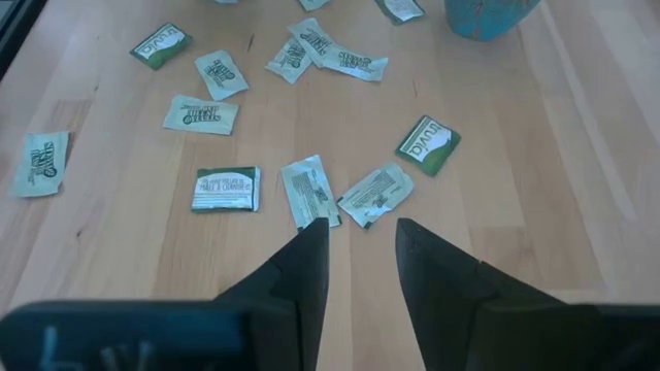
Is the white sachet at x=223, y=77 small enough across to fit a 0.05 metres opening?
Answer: Yes
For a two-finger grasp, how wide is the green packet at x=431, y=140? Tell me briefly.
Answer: It's about 0.040 metres across.
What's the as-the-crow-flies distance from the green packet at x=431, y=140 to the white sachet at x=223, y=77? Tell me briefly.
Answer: About 0.205 metres, straight-line.
